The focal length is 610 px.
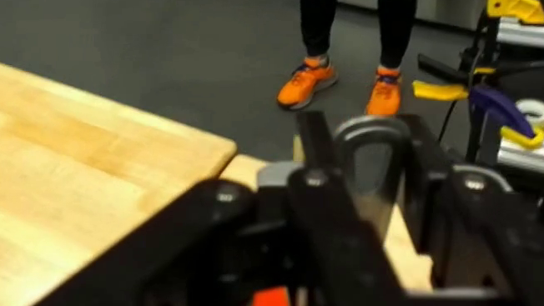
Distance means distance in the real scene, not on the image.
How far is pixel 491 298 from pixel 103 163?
21.59 inches

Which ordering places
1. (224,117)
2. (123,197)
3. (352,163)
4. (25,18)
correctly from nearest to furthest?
(352,163) → (123,197) → (224,117) → (25,18)

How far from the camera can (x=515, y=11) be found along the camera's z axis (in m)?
0.81

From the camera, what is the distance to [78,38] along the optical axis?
2701 millimetres

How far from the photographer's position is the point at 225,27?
2684 millimetres

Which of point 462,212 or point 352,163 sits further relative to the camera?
point 352,163

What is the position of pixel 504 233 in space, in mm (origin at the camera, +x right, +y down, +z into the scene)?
(39, 13, 105)

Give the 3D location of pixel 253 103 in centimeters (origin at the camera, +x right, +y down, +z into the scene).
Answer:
(-7.2, -18.6, 228.6)

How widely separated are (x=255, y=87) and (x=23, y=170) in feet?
5.84

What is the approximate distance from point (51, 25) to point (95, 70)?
50.5cm

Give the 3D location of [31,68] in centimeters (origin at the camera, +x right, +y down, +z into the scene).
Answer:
(-102.0, -35.7, 254.0)

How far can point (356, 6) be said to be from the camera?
271.6cm

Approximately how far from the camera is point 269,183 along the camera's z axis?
147 mm

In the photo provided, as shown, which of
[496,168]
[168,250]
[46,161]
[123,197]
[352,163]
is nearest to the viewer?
[168,250]

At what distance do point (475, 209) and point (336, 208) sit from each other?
2.6 centimetres

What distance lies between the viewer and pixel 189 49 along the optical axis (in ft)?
8.45

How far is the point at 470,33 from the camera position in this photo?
2548mm

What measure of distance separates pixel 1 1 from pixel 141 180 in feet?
9.34

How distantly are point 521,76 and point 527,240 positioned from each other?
2.465 feet

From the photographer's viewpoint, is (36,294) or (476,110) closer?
(36,294)

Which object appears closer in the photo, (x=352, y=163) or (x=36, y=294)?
(x=352, y=163)

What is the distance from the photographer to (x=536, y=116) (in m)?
0.73

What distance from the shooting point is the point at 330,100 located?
226.6cm
